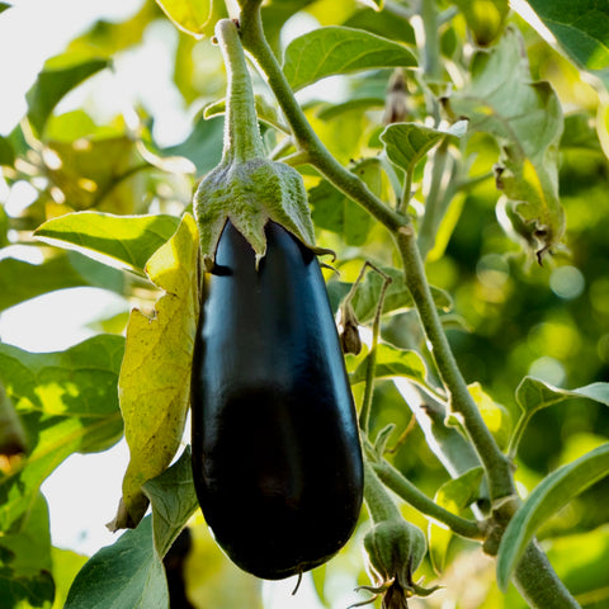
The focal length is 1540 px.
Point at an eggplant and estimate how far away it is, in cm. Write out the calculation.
Pixel: (273, 411)
Edge pixels: (268, 223), (286, 576)
Span in the image = sqrt((286 - 268)**2 + (576 - 223)**2) = 353 px
Physical span ~ 15.1 cm
Depth = focal length * physical span / span in the image = 1540 * 15.1 / 353 = 65.9 cm
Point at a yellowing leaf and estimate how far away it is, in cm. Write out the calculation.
Pixel: (159, 368)
Edge pixels: (131, 525), (187, 213)
Span in the image = sqrt((187 - 131)**2 + (525 - 213)**2) = 317 px
Physical span ~ 15.0 cm
Depth = focal length * physical span / span in the image = 1540 * 15.0 / 317 = 72.9 cm
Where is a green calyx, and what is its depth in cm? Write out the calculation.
Pixel: (248, 171)
Edge pixels: (227, 19), (258, 260)
Span in the image = sqrt((258 - 227)**2 + (260 - 19)**2) = 243 px
Physical span ~ 11.3 cm
Depth = focal length * physical span / span in the image = 1540 * 11.3 / 243 = 71.6 cm
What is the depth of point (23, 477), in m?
0.964
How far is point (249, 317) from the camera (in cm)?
66.5
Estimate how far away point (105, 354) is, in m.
0.966
